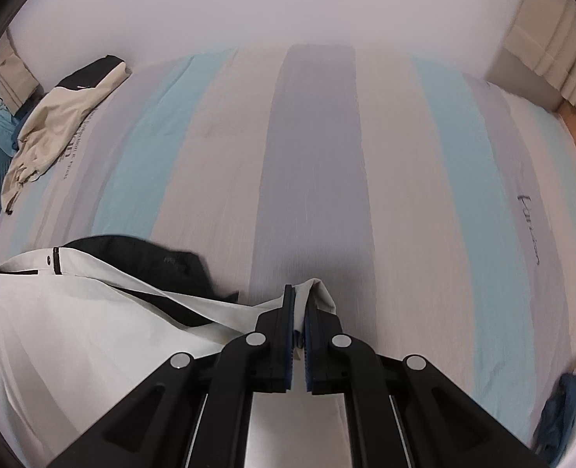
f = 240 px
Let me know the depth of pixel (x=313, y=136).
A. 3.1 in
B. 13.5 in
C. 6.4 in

B

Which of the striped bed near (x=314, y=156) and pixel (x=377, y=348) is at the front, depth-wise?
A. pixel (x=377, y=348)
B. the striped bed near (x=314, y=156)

A

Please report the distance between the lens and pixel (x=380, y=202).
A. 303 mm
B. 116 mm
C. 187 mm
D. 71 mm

A

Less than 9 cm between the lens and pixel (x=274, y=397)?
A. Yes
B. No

B

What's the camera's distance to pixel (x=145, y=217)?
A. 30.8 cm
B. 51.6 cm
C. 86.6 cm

A

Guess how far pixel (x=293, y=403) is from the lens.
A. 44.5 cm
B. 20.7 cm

B

